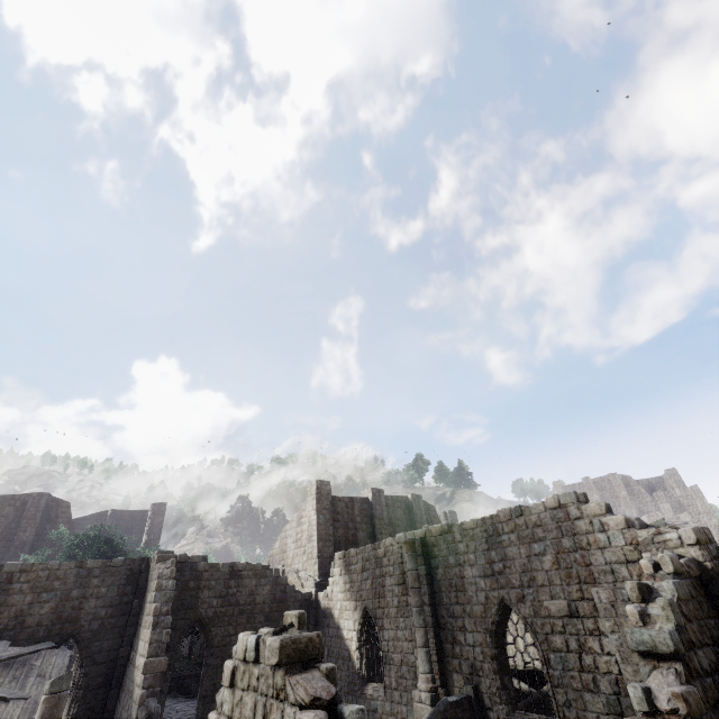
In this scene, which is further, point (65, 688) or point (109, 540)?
point (109, 540)

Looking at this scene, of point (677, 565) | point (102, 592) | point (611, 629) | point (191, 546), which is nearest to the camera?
point (677, 565)

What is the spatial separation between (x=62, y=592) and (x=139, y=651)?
5337 mm

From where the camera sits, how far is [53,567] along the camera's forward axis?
1638 cm

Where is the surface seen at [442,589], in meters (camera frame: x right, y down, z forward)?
(3.40, 9.47, 14.81)

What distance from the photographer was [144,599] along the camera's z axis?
16828 mm

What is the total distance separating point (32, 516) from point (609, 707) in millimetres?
43061

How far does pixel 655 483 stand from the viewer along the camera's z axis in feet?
225

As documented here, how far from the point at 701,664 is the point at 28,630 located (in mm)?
22778

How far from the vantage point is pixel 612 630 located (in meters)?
9.82

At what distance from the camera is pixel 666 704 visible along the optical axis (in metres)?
6.23

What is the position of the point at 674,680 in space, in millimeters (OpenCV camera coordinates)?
(5650, 5750, 6445)

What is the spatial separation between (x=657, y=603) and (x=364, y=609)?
14.4 metres

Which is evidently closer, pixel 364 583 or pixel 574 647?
pixel 574 647

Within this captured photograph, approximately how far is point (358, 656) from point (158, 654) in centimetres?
935

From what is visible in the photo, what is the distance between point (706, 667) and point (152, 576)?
63.8ft

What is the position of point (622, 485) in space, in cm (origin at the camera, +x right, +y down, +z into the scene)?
(4573, 2194, 6241)

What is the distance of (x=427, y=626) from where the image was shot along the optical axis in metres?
14.5

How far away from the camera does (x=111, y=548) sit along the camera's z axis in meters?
28.1

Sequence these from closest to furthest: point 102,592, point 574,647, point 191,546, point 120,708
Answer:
point 574,647
point 120,708
point 102,592
point 191,546

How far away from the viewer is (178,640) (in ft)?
57.6

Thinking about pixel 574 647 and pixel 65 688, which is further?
pixel 574 647

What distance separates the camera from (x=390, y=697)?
1546cm
